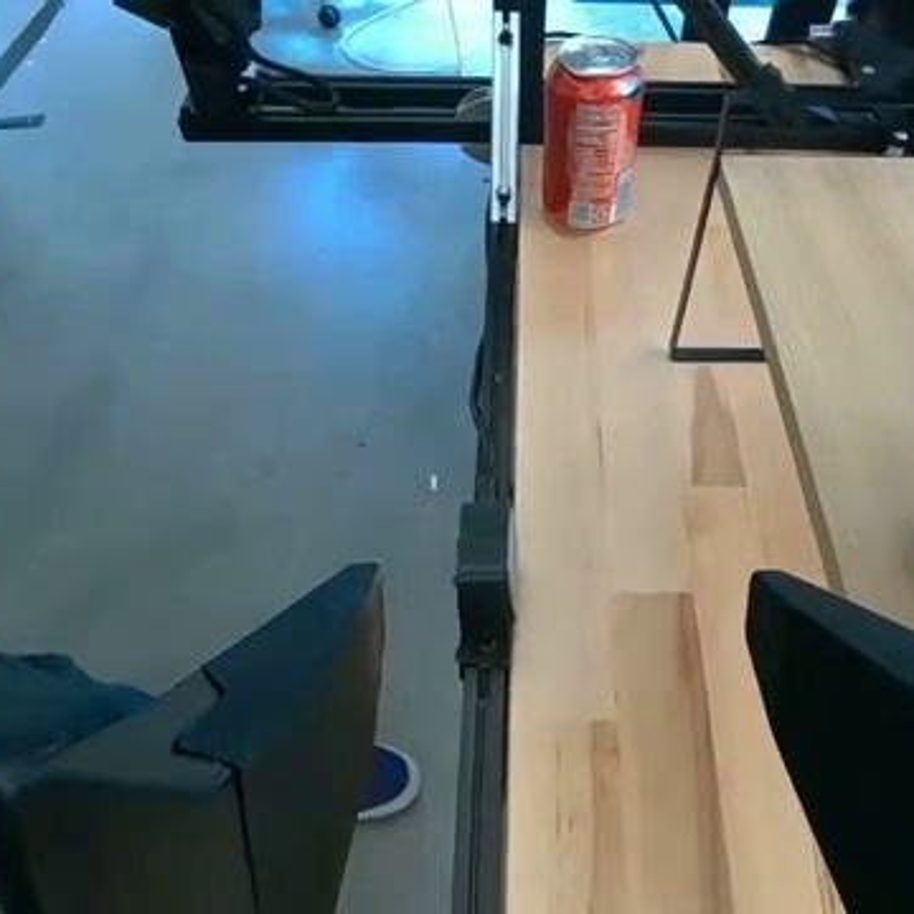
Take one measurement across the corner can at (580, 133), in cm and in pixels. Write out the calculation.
Real size ≈ 6.4 cm
Edge pixels: (545, 131), (638, 138)
Apparent size = √((638 − 545)² + (138 − 131)²) = 93 px
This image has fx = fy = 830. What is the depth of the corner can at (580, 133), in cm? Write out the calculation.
Distance from the camera = focal length × real size / apparent size = 830 × 6.4 / 93 = 57.1 cm
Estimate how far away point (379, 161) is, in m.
2.215
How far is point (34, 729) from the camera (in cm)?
72.2
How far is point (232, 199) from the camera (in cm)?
211.2
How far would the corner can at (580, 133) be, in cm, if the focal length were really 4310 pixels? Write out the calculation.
Distance from the camera = focal length × real size / apparent size = 4310 × 6.4 / 93 = 296.6 cm
